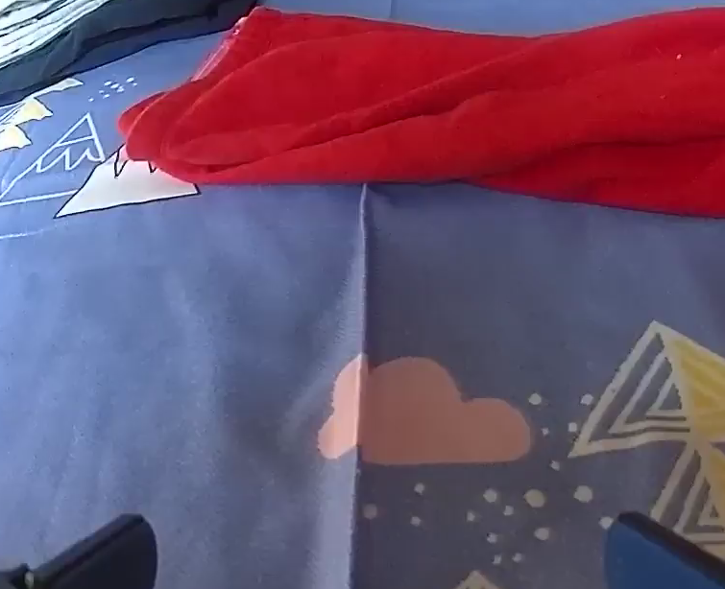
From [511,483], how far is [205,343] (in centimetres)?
13.6

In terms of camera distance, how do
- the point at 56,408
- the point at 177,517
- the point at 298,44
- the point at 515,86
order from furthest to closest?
the point at 298,44 → the point at 515,86 → the point at 56,408 → the point at 177,517

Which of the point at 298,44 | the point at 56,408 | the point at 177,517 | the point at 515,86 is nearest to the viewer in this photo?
the point at 177,517

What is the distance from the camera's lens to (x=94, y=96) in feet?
1.593

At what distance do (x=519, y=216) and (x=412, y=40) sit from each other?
0.114 m

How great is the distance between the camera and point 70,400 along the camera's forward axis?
27.8 cm

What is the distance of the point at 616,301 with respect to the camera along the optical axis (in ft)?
0.888

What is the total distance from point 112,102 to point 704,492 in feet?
1.428

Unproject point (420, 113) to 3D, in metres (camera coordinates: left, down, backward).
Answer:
(-0.026, -0.085, -0.327)

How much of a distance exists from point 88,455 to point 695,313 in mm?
243

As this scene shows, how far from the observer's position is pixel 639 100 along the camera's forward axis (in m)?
0.292

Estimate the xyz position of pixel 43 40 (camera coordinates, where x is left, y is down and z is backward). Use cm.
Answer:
(25.5, -20.8, -51.1)

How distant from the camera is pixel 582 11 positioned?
45.8cm

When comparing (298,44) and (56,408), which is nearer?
(56,408)

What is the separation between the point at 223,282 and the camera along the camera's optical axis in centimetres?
31.4

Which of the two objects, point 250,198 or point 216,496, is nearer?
point 216,496

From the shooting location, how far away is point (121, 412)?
0.269m

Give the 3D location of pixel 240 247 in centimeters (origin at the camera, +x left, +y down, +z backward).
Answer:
(5.6, -2.2, -33.0)

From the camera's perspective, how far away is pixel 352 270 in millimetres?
304

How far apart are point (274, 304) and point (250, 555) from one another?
0.370 feet

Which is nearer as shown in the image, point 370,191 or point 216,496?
point 216,496

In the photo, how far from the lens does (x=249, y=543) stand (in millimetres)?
221

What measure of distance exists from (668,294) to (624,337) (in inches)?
1.23
